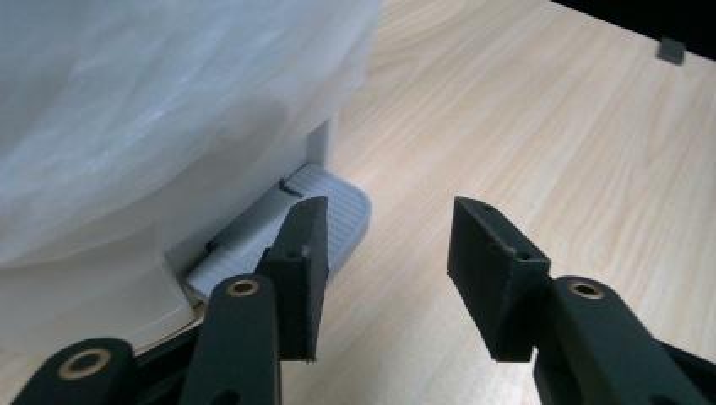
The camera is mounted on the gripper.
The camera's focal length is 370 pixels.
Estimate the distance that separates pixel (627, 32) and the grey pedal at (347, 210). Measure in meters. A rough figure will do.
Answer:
approx. 0.36 m
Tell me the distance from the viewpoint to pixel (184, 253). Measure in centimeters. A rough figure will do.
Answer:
approx. 12 cm
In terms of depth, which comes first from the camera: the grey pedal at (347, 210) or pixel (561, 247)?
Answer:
the grey pedal at (347, 210)
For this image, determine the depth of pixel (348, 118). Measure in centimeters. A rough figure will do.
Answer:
approx. 23 cm
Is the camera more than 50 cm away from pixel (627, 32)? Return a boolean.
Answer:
false
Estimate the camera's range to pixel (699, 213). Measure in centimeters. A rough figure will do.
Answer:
approx. 20 cm
